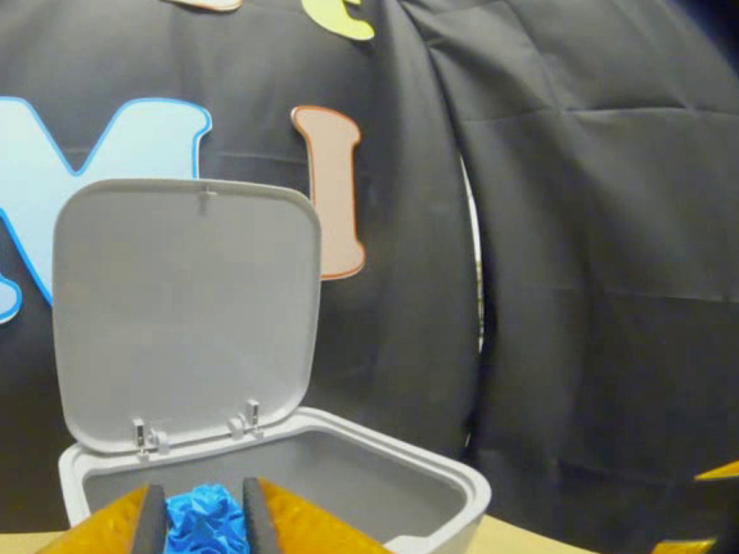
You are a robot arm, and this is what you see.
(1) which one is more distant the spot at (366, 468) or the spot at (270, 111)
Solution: The spot at (270, 111) is more distant.
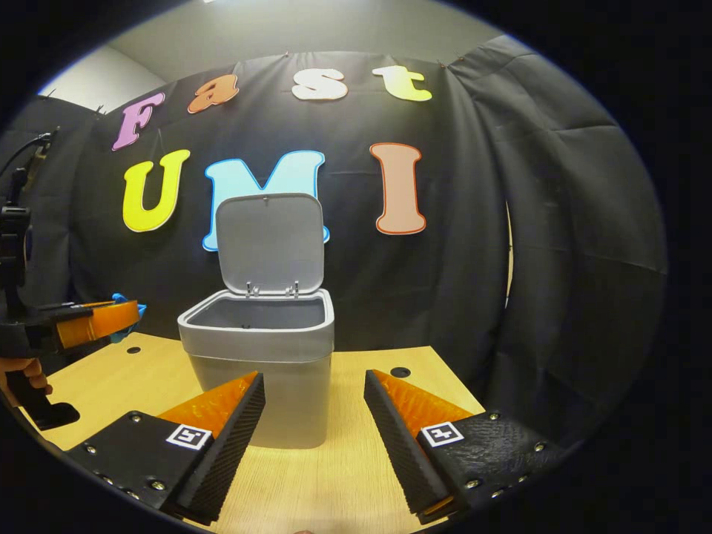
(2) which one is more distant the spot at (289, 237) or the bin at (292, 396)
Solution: The spot at (289, 237) is more distant.
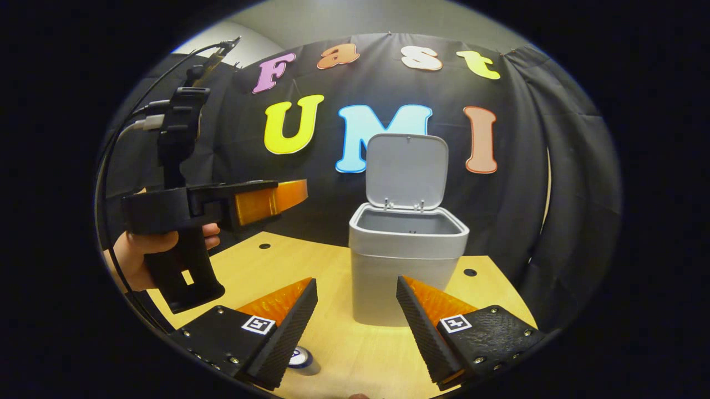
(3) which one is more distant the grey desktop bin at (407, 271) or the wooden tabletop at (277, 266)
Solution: The wooden tabletop is more distant.
